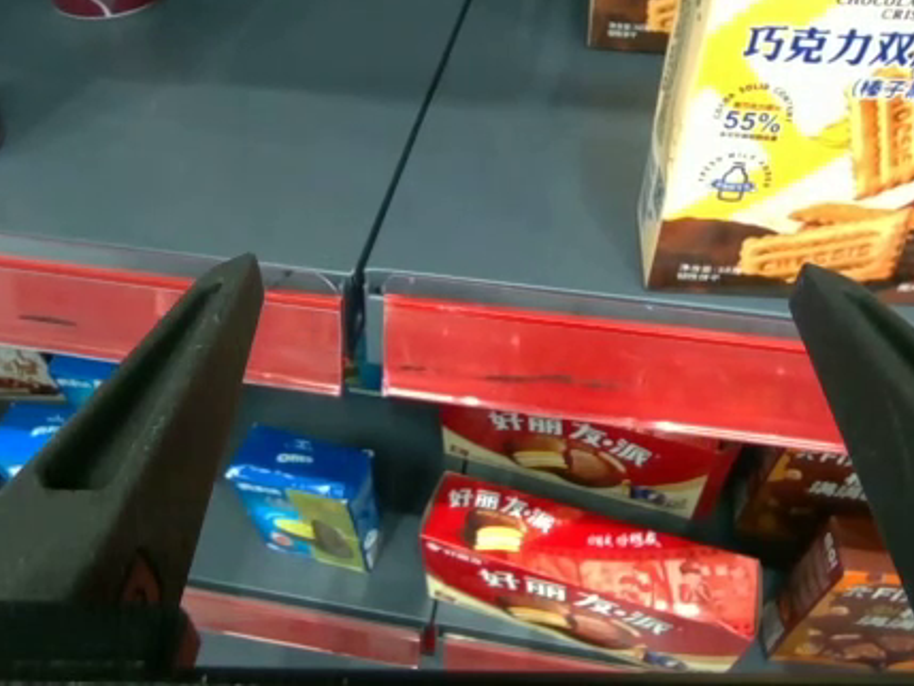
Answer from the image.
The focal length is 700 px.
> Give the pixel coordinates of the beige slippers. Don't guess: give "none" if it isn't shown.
none
